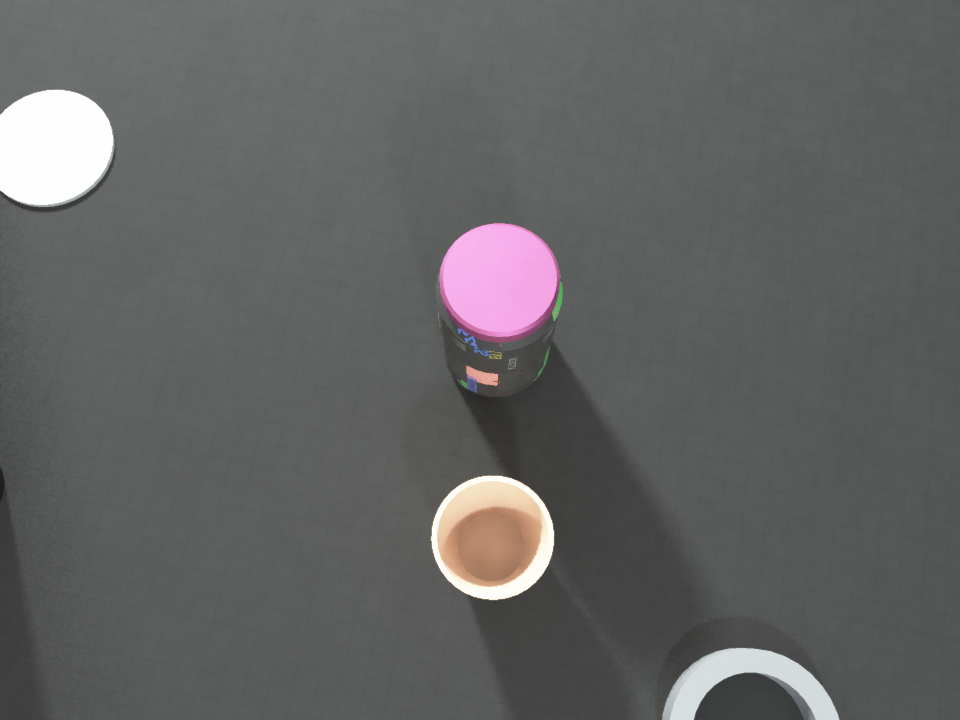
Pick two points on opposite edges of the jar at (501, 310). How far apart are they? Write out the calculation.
Actual size ≈ 6.8 cm
Edges: (438, 310), (559, 310)
Apparent size = 559 - 438 = 121 px
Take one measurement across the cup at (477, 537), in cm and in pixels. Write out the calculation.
Actual size ≈ 6.9 cm
Edges: (432, 537), (553, 537)
Apparent size = 553 - 432 = 121 px
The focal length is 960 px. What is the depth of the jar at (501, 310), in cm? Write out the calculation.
Depth = focal length · actual size / apparent size = 960 · 6.8 / 121 = 54.0 cm
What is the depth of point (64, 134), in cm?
69.5
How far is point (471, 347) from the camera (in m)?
0.54
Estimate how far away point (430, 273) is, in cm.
67.1
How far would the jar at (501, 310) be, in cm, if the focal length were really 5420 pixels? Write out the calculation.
Depth = focal length · actual size / apparent size = 5420 · 6.8 / 121 = 304.6 cm
